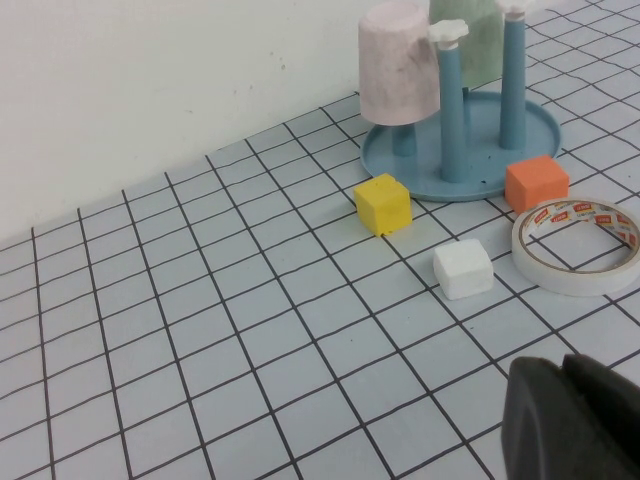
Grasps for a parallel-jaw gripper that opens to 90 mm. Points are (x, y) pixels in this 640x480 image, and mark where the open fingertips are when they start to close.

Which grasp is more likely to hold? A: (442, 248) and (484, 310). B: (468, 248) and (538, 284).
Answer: A

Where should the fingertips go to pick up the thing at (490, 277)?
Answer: [[425, 288], [499, 267]]

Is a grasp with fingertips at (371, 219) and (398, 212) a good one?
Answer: No

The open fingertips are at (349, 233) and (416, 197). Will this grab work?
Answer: Yes

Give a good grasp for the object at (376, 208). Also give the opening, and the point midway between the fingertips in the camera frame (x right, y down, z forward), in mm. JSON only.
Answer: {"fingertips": [[355, 227], [412, 203]], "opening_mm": 56, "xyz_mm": [53, -27, 525]}

